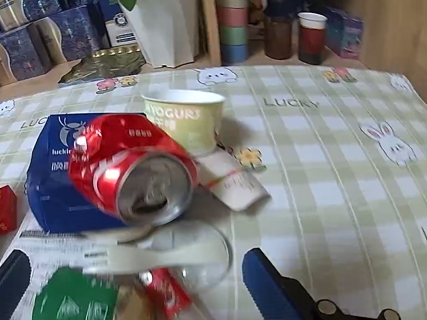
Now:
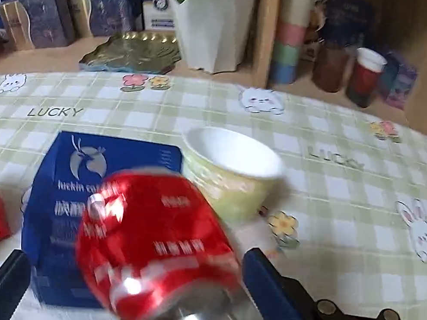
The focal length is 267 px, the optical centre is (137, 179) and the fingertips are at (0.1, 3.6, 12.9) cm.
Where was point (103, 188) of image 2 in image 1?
[83, 131]
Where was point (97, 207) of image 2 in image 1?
[80, 144]
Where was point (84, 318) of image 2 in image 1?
[85, 248]
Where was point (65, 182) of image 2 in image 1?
[57, 150]
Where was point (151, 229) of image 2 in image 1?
[118, 136]
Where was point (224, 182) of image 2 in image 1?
[175, 114]
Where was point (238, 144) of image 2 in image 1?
[189, 94]
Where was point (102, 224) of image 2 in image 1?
[86, 153]
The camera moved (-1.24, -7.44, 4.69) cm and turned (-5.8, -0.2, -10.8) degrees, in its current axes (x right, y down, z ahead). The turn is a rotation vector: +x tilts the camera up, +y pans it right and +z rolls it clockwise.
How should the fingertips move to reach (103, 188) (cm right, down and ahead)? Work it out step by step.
Match in image 1: (83, 131)
Lens distortion: small
Corrected for the turn = (83, 131) rotated by (5.8, 0.2, 10.8) degrees = (95, 93)
Shift in y = 93 - 188 = -95 px
Pixels from centre = 93 - 179 = -86 px
Depth = (focal length * move down - pixels from centre * move ahead) / shift = (267 * (-7.44) - (-86) * 4.69) / (-95) = (-1986.48 - (-403.34)) / (-95) = -1583.14 / (-95) = 16.7 cm
Right of the camera = (x - centre x) * depth / focal length = (103 - 137) * 16.7 / 267 = -2.1 cm
Down from the camera = (y - centre y) * depth / focal length = (188 - 179) * 16.7 / 267 = 0.6 cm
From the fingertips = (right, down, depth) - fingertips = (-2.1, 0.6, 16.7) - (0.1, 3.6, 12.9) = (-2.2, -3.0, 3.8) cm
If I closed now, would that point be between the fingertips? no
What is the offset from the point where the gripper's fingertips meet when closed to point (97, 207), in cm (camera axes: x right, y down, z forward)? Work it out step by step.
Match in image 1: (80, 144)
Lens distortion: small
Corrected for the turn = (80, 144) rotated by (5.8, 0.2, 10.8) degrees = (90, 106)
Shift in y = 106 - 207 = -101 px
Pixels from centre = 106 - 179 = -73 px
Depth = (focal length * move down - pixels from centre * move ahead) / shift = (267 * (-7.44) - (-73) * 4.69) / (-101) = (-1986.48 - (-342.37)) / (-101) = -1644.11 / (-101) = 16.3 cm
Right of the camera = (x - centre x) * depth / focal length = (97 - 137) * 16.3 / 267 = -2.4 cm
Down from the camera = (y - centre y) * depth / focal length = (207 - 179) * 16.3 / 267 = 1.7 cm
From the fingertips = (right, down, depth) - fingertips = (-2.4, 1.7, 16.3) - (0.1, 3.6, 12.9) = (-2.5, -1.9, 3.4) cm
If I closed now, would that point be between the fingertips? no
